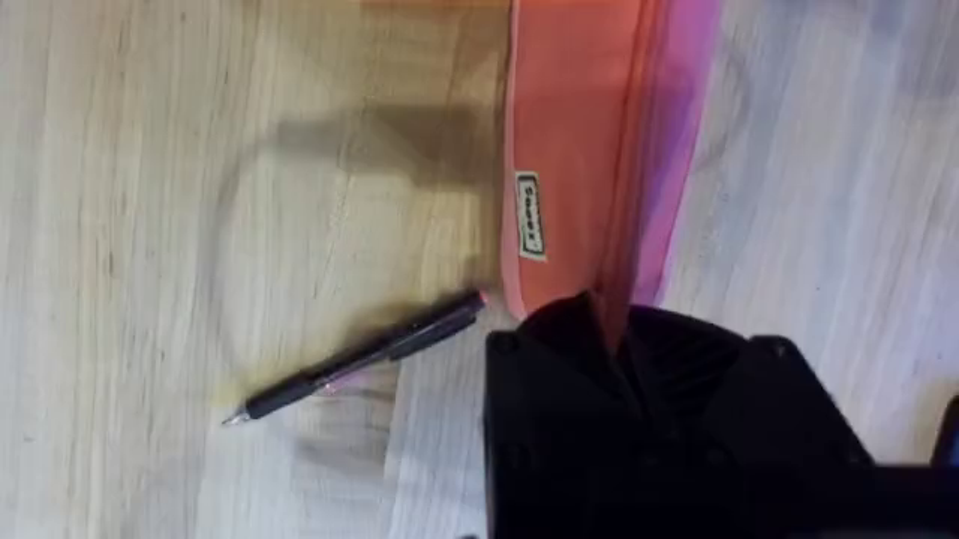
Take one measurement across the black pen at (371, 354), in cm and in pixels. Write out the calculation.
Physical size ≈ 14.5 cm
Endpoints: (229, 424), (485, 300)
Apparent size = √((485 − 229)² + (424 − 300)²) = 284 px
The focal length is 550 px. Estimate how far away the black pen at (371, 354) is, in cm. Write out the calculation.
Depth = focal length × physical size / apparent size = 550 × 14.5 / 284 = 28.1 cm
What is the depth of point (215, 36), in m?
0.253
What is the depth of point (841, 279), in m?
0.278
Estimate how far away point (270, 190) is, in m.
0.263
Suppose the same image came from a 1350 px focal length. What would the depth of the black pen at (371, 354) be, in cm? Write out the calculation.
Depth = focal length × physical size / apparent size = 1350 × 14.5 / 284 = 68.9 cm
